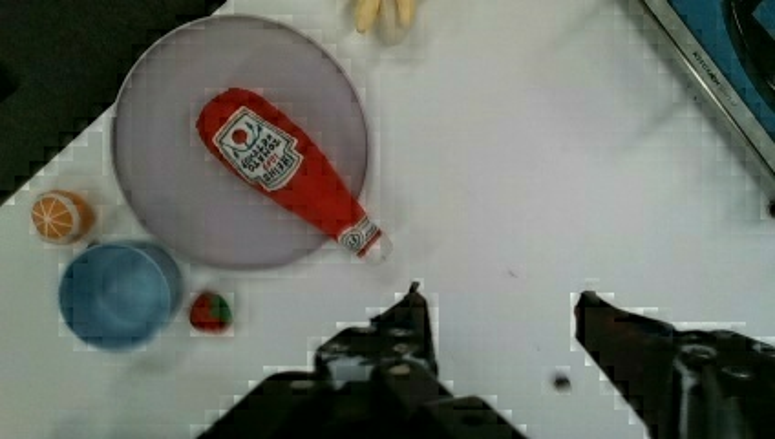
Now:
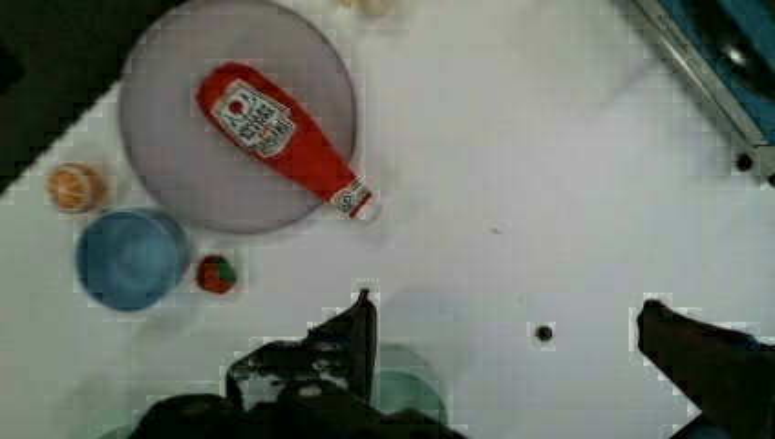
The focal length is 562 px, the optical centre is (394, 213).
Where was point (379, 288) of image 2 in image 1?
hidden
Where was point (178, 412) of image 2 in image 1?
on the gripper
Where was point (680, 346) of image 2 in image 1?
on the gripper
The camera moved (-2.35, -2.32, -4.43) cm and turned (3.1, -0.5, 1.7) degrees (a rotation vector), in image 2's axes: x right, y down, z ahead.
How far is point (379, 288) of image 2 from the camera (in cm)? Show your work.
In image 1: hidden, so can't triangulate
Estimated depth ≈ 56.5 cm
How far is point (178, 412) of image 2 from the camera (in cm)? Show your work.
In image 1: it moves with the camera, so can't triangulate
Estimated depth ≈ 9.6 cm
